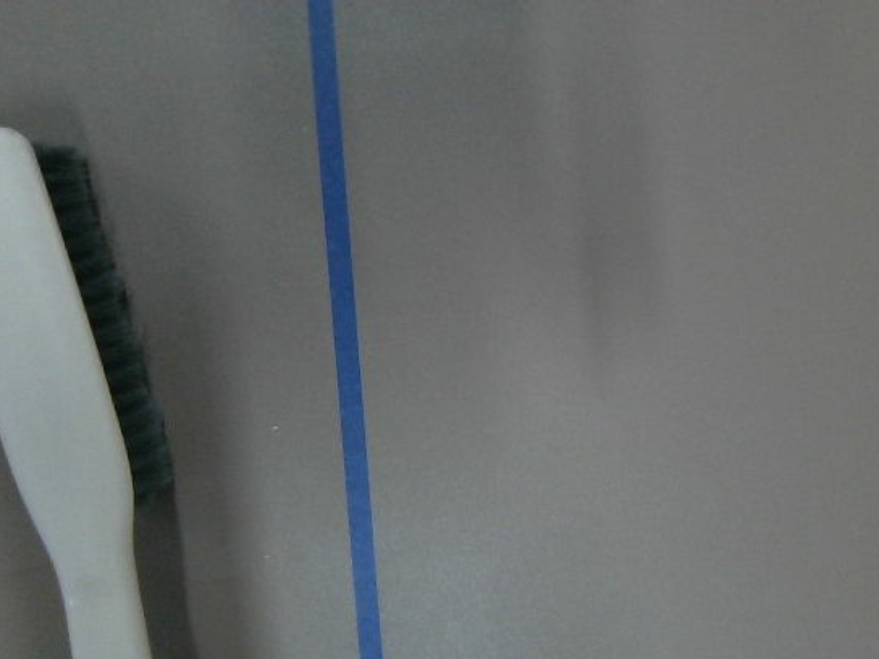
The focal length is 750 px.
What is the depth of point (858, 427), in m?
0.35
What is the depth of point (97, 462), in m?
0.27
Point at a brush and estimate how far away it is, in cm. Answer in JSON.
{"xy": [79, 423], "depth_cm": 26.4}
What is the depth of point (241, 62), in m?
0.30
